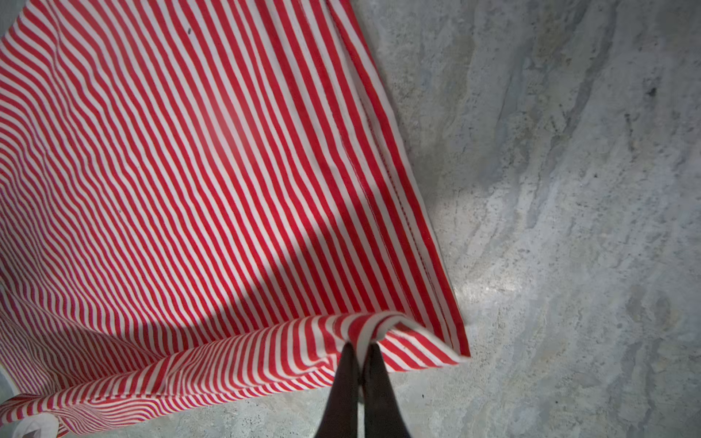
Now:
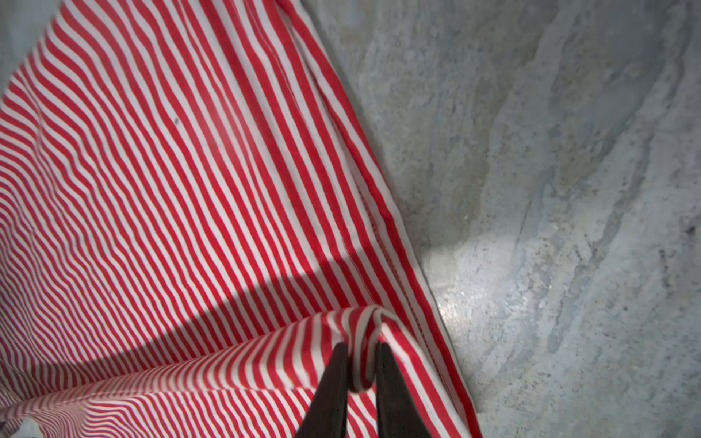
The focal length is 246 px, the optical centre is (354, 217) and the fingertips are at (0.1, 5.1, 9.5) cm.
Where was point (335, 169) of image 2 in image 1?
[336, 71]
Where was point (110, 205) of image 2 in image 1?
[123, 122]
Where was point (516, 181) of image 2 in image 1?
[498, 56]
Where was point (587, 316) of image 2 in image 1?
[562, 187]
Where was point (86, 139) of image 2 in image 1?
[102, 54]
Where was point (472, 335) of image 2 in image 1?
[458, 217]
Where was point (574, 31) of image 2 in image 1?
out of view
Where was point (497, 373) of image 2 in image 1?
[481, 254]
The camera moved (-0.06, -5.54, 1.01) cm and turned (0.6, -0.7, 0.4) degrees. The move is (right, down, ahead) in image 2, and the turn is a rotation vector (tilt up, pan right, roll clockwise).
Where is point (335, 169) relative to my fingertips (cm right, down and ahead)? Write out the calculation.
Match in image 1: (336, 71)
Lens distortion: small, but non-square pixels can throw off triangulation
Depth by eye ~ 11.9 cm
Right of the camera = (x - centre x) * depth / focal length = (335 - 354) * 11.9 / 246 = -0.9 cm
Down from the camera = (y - centre y) * depth / focal length = (169 - 217) * 11.9 / 246 = -2.3 cm
Offset = (right, down, depth) - fingertips = (-0.9, -2.3, 11.9) - (0.1, 5.1, 9.5) = (-1.0, -7.4, 2.4) cm
Between the fingers? no
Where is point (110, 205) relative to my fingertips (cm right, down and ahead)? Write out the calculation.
Match in image 1: (123, 122)
Lens distortion: small
Corrected for the turn = (123, 122) rotated by (-0.6, 0.7, -0.4) degrees = (129, 128)
Shift in y = 128 - 205 = -77 px
Pixels from centre = 128 - 217 = -89 px
Depth = (focal length * move down - pixels from centre * move ahead) / shift = (246 * (-5.54) - (-89) * 1.01) / (-77) = (-1362.84 - (-89.89)) / (-77) = -1272.95 / (-77) = 16.5 cm
Right of the camera = (x - centre x) * depth / focal length = (110 - 354) * 16.5 / 246 = -16.4 cm
Down from the camera = (y - centre y) * depth / focal length = (205 - 217) * 16.5 / 246 = -0.8 cm
Offset = (right, down, depth) - fingertips = (-16.4, -0.8, 16.5) - (0.1, 5.1, 9.5) = (-16.5, -5.9, 7.0) cm
Between the fingers? no
